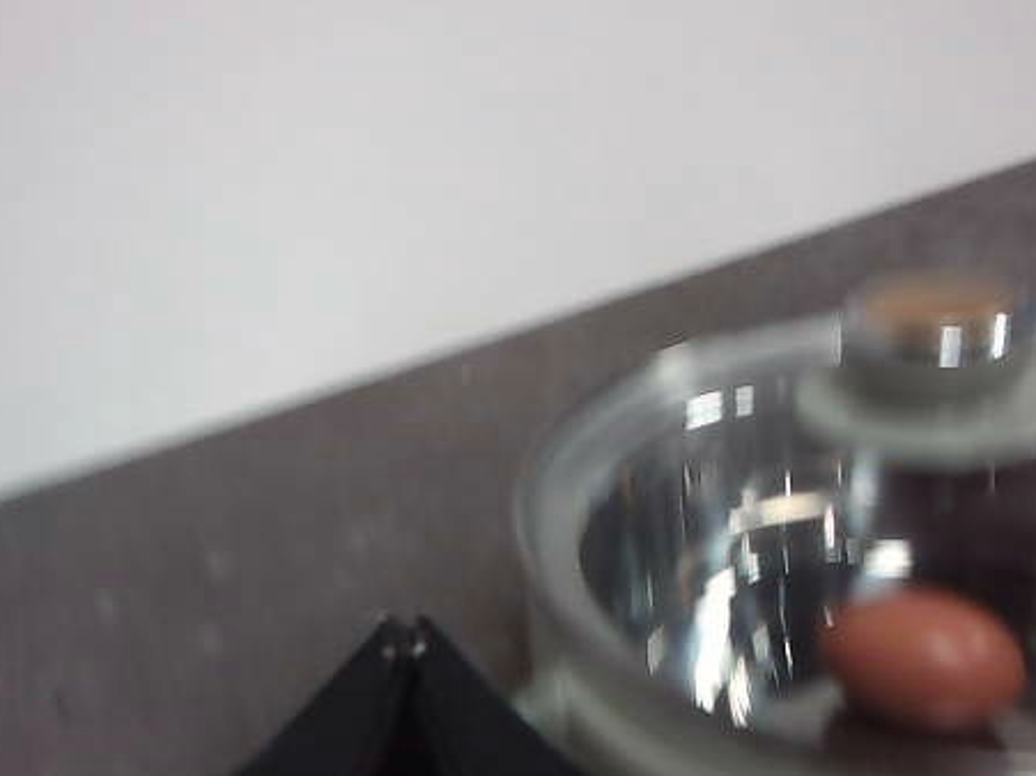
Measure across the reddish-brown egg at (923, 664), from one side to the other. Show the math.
Real size ≈ 4.4 cm
Edge pixels: (923, 586), (923, 731)
Apparent size = 731 − 586 = 145 px
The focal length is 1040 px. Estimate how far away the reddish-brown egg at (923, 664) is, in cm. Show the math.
Distance = focal length × real size / apparent size = 1040 × 4.4 / 145 = 31.6 cm
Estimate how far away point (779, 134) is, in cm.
87.5
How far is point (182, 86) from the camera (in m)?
0.68
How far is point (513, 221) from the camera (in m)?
0.81
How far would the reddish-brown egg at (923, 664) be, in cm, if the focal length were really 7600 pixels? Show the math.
Distance = focal length × real size / apparent size = 7600 × 4.4 / 145 = 230.6 cm
